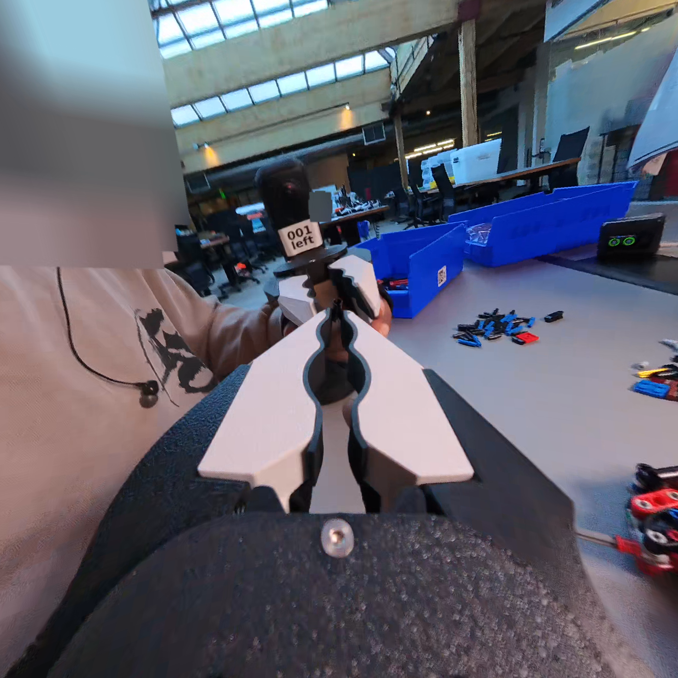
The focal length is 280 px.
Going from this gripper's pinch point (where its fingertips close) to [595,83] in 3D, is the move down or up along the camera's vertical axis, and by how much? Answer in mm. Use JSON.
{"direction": "up", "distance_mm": 3517}

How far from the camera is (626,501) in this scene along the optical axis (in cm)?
16.6

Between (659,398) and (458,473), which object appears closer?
(458,473)

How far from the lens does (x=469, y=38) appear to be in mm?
4278

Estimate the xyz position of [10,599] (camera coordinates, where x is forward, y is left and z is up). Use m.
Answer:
(0.127, 0.147, -0.117)

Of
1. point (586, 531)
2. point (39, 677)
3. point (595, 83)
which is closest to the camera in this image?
point (39, 677)

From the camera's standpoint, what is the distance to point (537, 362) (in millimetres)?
296

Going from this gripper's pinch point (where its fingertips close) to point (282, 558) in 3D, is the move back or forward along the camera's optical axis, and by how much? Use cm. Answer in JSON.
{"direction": "back", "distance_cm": 10.6}

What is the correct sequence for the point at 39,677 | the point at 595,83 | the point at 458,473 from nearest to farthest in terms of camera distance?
the point at 39,677 → the point at 458,473 → the point at 595,83

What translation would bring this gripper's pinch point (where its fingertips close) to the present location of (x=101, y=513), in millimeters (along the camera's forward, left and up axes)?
(22, 146, -121)

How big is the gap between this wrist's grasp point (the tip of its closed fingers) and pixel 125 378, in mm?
197

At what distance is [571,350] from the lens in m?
0.300

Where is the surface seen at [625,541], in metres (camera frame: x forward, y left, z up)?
(0.135, -0.136, -0.096)

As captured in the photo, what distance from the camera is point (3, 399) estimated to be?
0.152 metres

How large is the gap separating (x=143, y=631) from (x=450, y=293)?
0.557 m

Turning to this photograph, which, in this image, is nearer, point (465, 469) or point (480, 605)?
point (480, 605)

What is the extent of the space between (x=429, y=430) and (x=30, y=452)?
0.689 feet

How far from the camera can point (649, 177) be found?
372.6cm

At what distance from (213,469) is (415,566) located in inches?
1.78

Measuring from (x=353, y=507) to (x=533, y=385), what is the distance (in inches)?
7.87

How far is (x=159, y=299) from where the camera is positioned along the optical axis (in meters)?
0.357

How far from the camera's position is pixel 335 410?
0.305 m

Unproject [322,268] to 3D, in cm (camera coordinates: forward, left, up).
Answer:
(25.4, 1.5, 6.3)

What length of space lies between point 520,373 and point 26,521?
1.225ft

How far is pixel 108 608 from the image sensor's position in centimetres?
4.2

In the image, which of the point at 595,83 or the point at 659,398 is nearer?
the point at 659,398

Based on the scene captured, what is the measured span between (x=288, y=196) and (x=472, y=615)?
276mm
